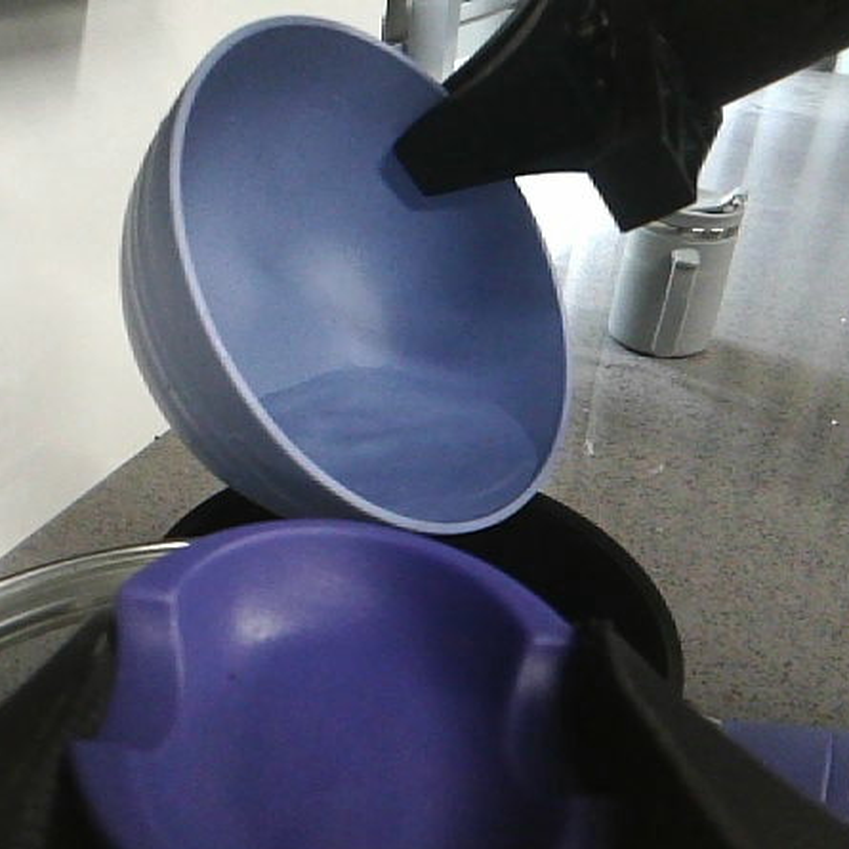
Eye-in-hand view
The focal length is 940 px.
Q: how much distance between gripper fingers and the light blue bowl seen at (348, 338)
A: about 20.7 cm
